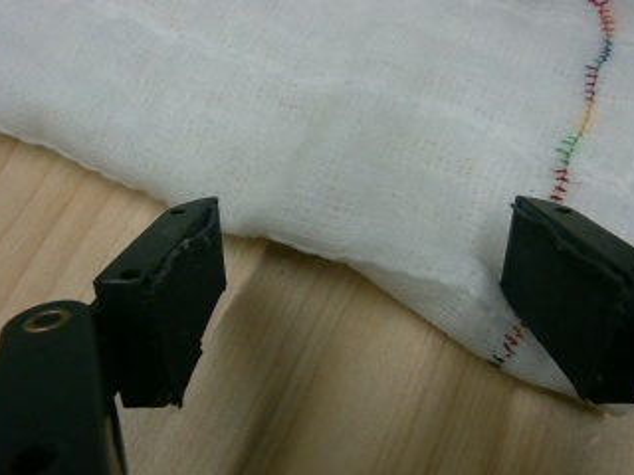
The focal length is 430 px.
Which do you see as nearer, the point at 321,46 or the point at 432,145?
the point at 432,145

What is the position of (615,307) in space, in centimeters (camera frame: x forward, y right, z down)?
(6.3, 4.5, 1.1)

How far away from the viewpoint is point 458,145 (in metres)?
0.104

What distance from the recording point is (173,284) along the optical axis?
0.074 metres

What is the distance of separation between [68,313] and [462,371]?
0.083 metres

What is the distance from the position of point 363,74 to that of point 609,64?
7.7 centimetres

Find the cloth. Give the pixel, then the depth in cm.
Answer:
[363,129], 10.6 cm

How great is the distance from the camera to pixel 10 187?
0.420 ft

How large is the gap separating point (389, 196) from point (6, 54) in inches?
5.21

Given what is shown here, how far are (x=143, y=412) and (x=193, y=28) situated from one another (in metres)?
0.115

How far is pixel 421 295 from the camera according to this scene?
9.6cm

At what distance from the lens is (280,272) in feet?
0.373

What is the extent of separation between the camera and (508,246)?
90 mm

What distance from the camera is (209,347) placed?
107mm

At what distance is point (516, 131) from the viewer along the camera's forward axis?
0.350 ft

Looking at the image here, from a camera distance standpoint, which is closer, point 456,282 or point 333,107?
point 456,282

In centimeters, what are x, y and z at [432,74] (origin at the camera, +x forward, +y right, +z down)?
(12.4, 3.4, -4.8)
